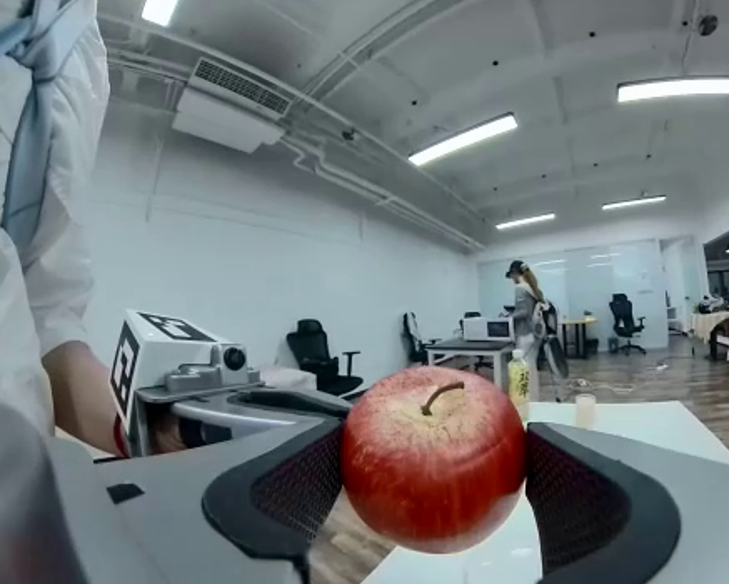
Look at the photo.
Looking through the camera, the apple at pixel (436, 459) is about 0.06 m away.
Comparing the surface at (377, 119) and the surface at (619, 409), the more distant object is the surface at (377, 119).
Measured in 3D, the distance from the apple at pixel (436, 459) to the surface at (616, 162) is 5.36 m.
